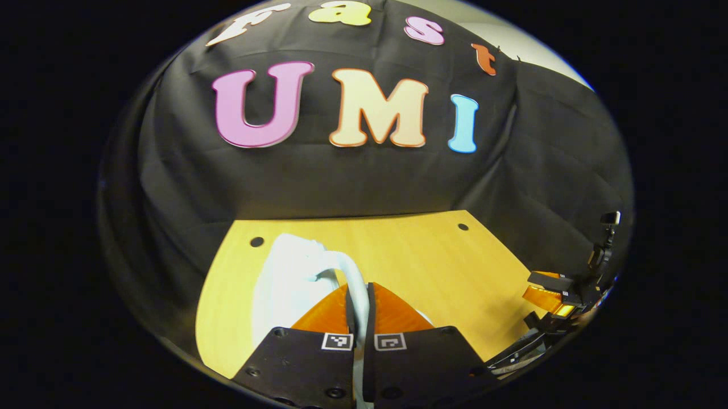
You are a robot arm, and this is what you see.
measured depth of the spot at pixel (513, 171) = 0.675 meters
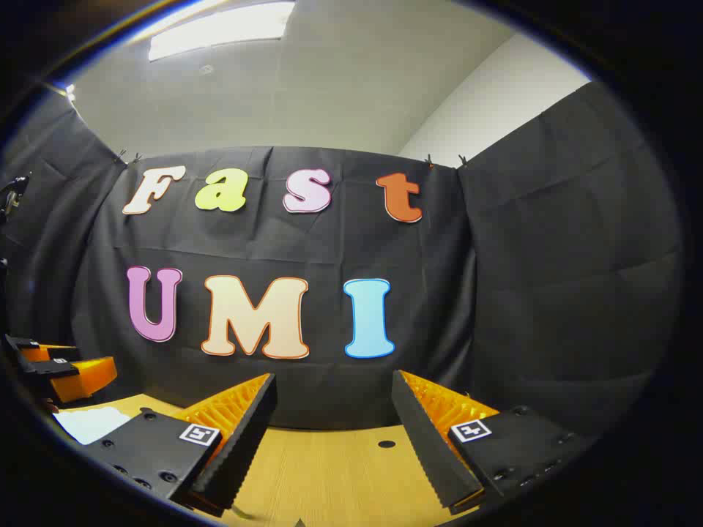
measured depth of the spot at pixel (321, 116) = 1.656 meters
